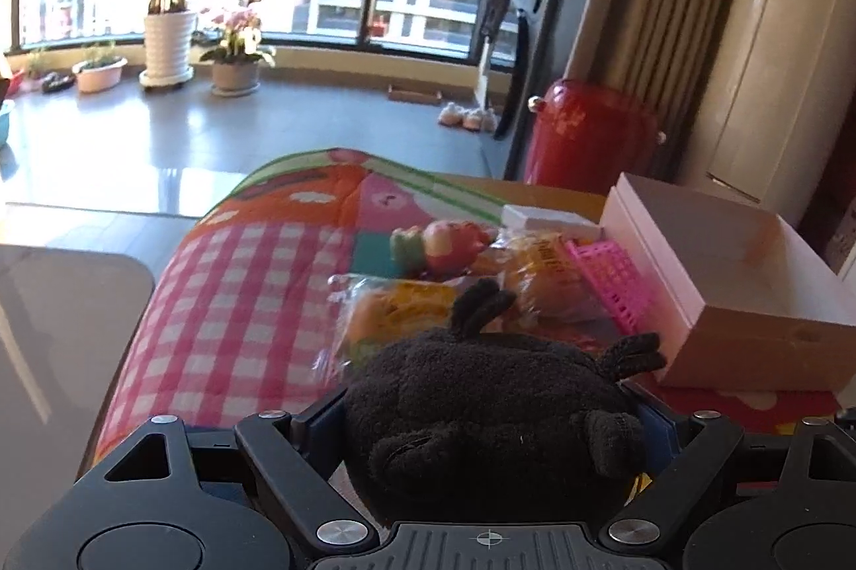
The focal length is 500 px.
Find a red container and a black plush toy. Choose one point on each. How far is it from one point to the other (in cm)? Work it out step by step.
Red container: pixel (594, 135), depth ≈ 94.4 cm
Black plush toy: pixel (466, 425), depth ≈ 10.3 cm
Difference across the image ≈ 36.8 cm
Depth difference = 94.4 - 10.3 = 84.1 cm
Total distance = √(difference across the image² + depth difference²) = √(36.8² + 84.1²) = 91.8 cm
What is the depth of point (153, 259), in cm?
105.5
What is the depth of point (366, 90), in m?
2.521
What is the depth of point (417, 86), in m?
2.626
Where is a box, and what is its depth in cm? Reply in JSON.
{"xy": [719, 323], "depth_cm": 28.7}
